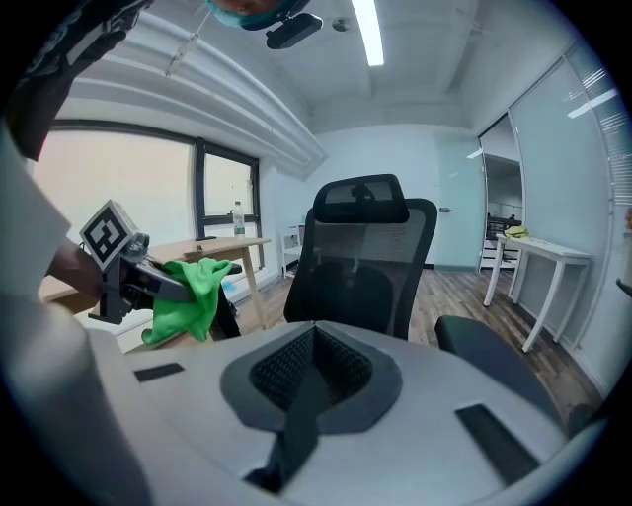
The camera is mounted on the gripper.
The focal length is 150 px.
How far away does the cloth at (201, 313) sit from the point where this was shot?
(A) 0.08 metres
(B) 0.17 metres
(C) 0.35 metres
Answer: B
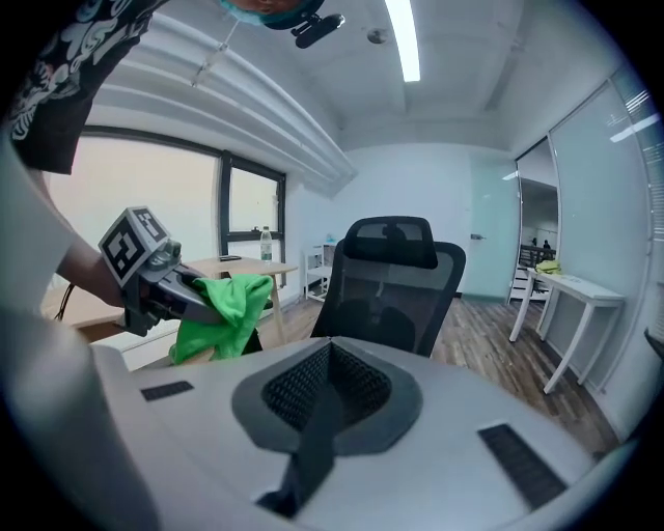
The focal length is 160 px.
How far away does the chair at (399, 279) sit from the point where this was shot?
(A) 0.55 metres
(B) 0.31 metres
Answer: A
